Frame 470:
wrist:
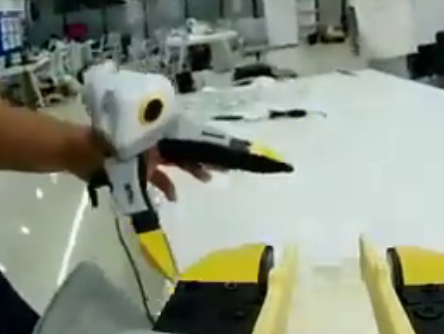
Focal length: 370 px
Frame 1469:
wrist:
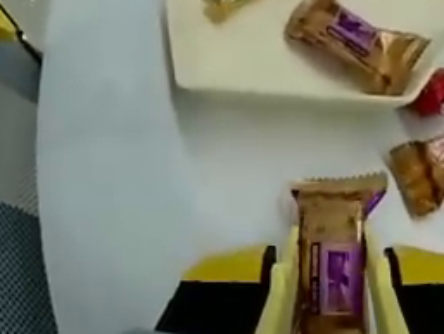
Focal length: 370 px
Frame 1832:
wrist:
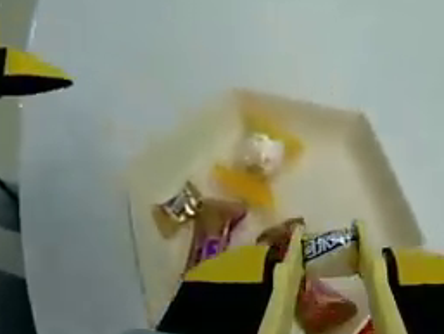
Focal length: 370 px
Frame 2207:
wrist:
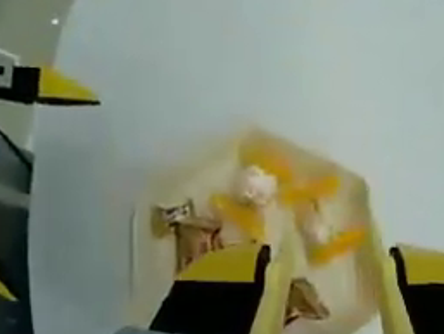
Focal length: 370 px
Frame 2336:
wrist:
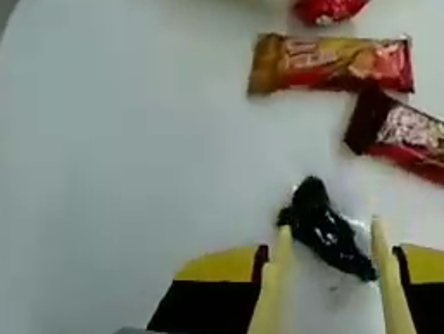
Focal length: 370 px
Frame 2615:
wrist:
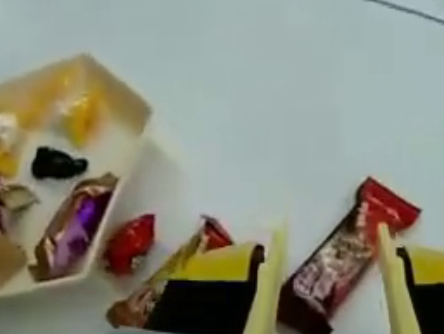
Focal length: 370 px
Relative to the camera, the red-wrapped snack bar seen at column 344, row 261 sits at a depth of 17 cm.
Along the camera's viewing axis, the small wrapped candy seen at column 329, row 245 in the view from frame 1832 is 13 cm out.
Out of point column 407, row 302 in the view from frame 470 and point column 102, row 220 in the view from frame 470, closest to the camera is point column 407, row 302 in the view from frame 470.
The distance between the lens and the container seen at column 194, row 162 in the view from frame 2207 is 33 cm.
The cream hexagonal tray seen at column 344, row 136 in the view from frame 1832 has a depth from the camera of 29 cm.
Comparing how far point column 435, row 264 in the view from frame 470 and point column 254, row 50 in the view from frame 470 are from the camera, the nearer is point column 435, row 264 in the view from frame 470.
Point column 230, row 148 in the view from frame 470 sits 37 cm from the camera.
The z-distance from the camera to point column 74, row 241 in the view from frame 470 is 250 cm.
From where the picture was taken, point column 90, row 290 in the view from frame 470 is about 45 cm away.
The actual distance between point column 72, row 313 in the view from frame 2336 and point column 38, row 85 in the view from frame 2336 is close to 14 cm.
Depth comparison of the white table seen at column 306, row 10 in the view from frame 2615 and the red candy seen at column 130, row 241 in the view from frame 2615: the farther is the white table.
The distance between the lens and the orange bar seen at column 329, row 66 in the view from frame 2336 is 17 cm.
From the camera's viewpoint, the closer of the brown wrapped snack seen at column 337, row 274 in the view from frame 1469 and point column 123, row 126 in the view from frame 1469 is the brown wrapped snack seen at column 337, row 274 in the view from frame 1469.
